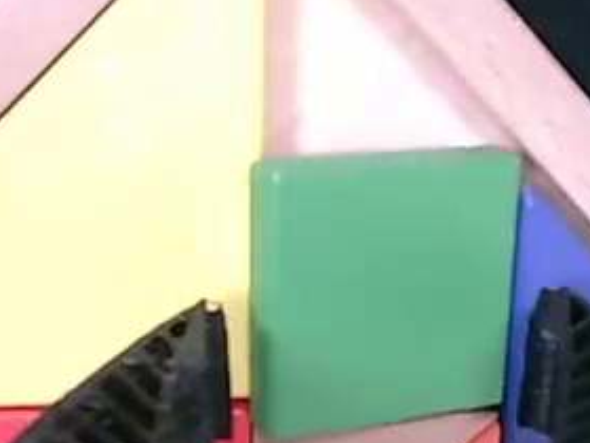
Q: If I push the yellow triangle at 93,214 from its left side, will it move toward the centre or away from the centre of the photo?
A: toward the centre
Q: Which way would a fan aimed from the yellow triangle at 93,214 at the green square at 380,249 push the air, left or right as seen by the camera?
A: right
